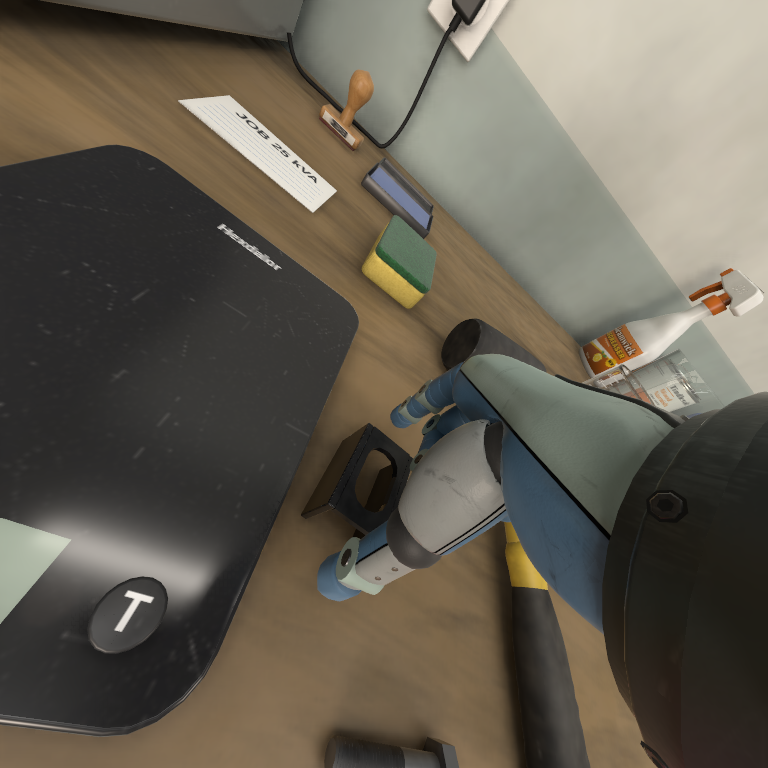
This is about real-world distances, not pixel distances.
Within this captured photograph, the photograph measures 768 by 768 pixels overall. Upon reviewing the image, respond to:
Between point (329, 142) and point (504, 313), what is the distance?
35.5cm

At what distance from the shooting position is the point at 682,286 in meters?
0.600

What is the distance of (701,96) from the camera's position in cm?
42.1

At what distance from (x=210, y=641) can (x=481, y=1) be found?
0.665m

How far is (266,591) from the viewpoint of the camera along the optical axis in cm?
12.5

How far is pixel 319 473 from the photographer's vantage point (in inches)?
6.47

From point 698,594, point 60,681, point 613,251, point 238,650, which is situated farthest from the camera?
point 613,251

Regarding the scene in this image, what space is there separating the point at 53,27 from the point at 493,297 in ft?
1.692

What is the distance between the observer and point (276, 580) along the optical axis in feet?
0.423

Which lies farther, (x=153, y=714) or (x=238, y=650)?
(x=238, y=650)

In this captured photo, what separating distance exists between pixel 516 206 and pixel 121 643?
70.4cm

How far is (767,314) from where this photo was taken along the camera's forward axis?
607 mm

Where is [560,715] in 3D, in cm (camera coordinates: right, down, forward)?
(9.1, 17.1, 15.3)

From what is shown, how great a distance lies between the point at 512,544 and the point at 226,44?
1.950ft

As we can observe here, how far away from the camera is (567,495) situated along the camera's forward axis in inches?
2.00

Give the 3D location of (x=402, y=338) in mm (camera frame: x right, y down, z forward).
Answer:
(17, -43, 277)

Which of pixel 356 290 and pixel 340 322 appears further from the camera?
pixel 356 290

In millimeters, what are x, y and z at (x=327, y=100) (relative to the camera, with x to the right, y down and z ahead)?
(-89, -444, 464)

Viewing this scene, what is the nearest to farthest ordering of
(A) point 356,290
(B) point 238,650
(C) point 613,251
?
(B) point 238,650 < (A) point 356,290 < (C) point 613,251

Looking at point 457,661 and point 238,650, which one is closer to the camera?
point 238,650

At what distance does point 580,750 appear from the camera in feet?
0.490

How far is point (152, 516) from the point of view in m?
0.101
